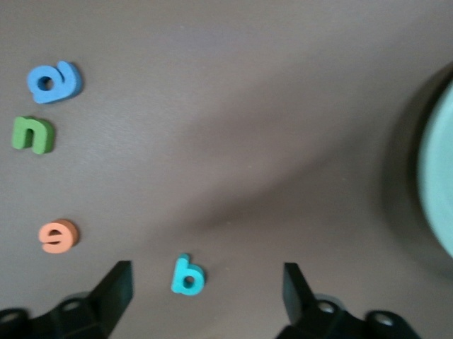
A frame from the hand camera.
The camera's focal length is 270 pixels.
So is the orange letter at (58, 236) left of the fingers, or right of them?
left
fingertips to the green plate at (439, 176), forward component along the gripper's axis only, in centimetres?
around 4.1 centimetres
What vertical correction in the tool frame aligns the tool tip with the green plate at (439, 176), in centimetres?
5.1 centimetres up
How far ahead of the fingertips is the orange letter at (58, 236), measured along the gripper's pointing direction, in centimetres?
around 4.9 centimetres
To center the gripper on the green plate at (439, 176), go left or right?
right
